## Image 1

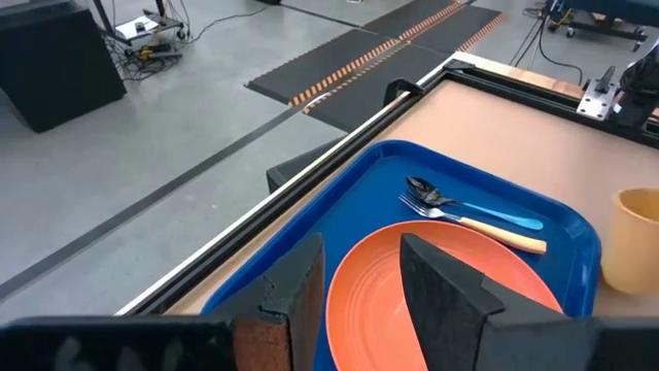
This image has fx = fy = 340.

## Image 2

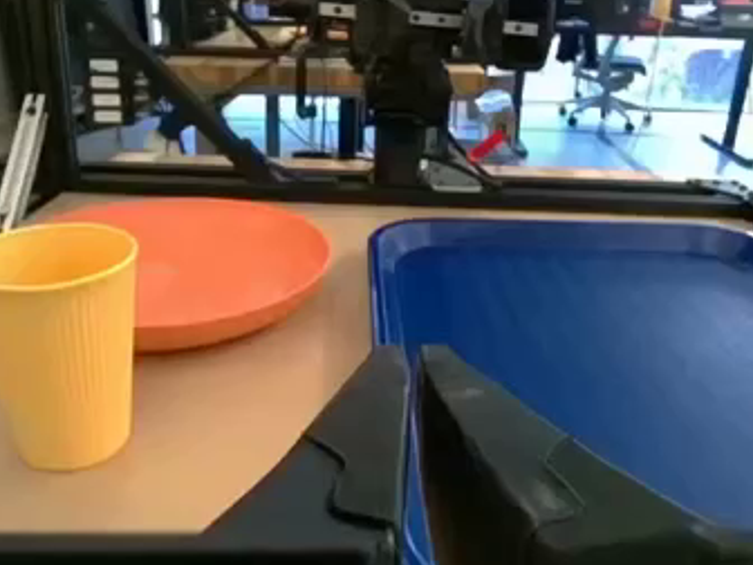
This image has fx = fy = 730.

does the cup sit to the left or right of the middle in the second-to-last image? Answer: right
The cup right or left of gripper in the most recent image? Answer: left
